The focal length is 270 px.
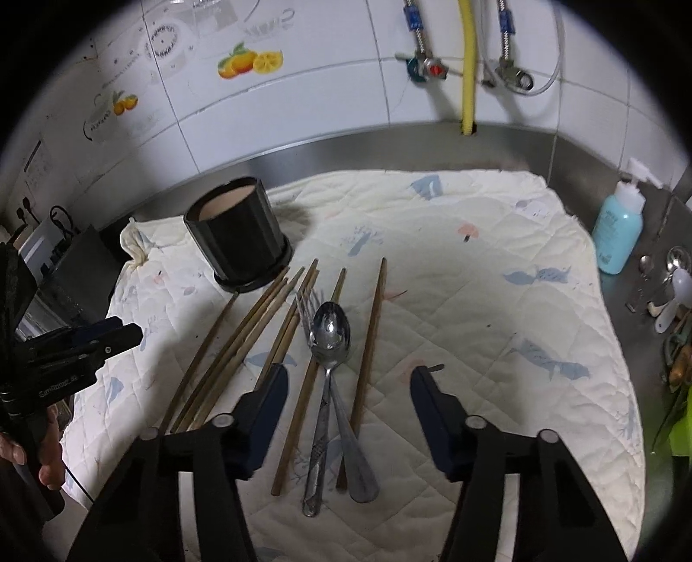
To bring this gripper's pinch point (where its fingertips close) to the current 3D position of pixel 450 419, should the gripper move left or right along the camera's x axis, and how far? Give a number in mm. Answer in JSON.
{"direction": "right", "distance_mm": 32}

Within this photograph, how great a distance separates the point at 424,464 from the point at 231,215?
0.281m

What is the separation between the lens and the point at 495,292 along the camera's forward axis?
0.793 feet

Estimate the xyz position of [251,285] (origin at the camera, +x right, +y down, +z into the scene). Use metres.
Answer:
(-0.117, -0.016, 0.306)

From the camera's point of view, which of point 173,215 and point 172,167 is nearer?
point 172,167

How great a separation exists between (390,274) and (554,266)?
19.8cm

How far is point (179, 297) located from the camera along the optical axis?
33.6 cm

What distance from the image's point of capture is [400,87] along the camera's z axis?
11.46 inches

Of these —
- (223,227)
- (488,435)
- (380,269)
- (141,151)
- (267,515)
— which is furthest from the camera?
(141,151)

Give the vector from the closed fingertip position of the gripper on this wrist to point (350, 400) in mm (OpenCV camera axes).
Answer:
(1, 47, 74)

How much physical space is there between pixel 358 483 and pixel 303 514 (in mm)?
51

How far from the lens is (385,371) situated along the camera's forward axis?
8.46 inches

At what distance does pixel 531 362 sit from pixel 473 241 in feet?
0.546

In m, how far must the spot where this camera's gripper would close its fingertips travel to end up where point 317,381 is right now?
0.101

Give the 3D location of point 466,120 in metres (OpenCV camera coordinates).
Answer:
(0.180, -0.270, 0.307)

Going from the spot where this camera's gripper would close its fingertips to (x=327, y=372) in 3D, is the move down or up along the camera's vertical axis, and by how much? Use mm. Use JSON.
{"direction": "down", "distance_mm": 27}

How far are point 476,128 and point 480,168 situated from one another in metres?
0.074

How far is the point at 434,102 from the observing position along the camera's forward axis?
30.5 cm

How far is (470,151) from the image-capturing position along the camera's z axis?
1.125 feet

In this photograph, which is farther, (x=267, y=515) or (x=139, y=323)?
(x=139, y=323)

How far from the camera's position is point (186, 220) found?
252 millimetres

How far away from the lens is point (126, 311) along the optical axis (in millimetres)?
346

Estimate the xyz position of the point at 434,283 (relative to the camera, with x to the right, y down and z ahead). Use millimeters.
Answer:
(91, -15, 266)

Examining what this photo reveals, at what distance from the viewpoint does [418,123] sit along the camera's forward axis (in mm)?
323

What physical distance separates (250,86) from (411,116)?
0.247 metres

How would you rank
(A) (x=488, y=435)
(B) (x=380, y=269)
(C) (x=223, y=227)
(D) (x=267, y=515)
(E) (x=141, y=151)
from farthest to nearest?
(E) (x=141, y=151)
(B) (x=380, y=269)
(C) (x=223, y=227)
(D) (x=267, y=515)
(A) (x=488, y=435)
